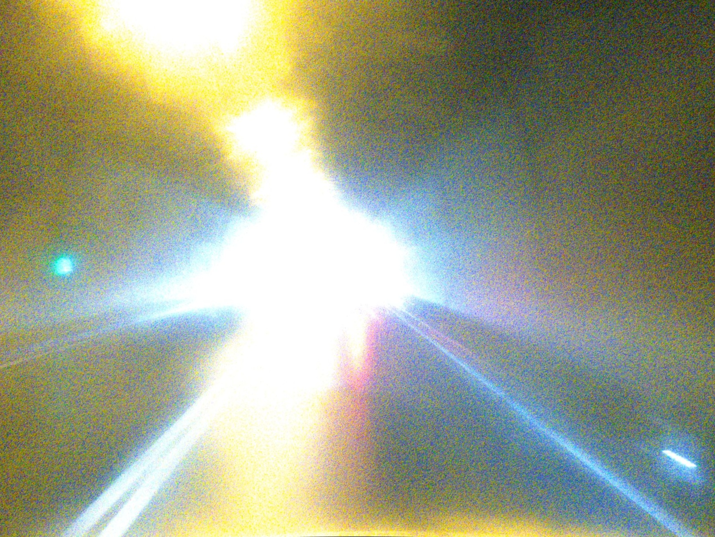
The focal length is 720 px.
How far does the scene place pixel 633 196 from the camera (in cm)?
919

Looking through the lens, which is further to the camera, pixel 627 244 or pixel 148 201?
pixel 148 201

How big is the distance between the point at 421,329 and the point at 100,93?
347 inches

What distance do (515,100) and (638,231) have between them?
5.04 meters

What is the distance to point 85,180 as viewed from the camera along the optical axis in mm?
18466

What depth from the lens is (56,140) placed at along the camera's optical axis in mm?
15983

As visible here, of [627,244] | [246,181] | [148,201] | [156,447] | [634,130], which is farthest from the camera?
[246,181]

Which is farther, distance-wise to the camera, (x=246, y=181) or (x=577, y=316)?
(x=246, y=181)

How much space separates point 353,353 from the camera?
25.3 metres

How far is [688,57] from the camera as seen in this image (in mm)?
7533

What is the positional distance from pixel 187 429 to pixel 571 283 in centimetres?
730

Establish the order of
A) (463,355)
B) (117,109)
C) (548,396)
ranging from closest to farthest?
(548,396), (463,355), (117,109)

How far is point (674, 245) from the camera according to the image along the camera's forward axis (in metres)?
8.15

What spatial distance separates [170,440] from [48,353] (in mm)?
7236

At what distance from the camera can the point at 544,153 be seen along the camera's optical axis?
1263 cm

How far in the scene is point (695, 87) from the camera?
7493mm

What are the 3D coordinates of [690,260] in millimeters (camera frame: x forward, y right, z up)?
(7869, 3625, 82)

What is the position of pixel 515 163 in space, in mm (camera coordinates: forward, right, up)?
(14764, 3242, 2055)

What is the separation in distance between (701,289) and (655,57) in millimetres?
2595

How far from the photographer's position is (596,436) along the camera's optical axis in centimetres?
638

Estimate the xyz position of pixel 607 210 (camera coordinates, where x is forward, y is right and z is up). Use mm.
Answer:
(10188, 3535, 776)

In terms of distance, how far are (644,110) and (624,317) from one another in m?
2.57

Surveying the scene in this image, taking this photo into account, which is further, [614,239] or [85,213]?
[85,213]
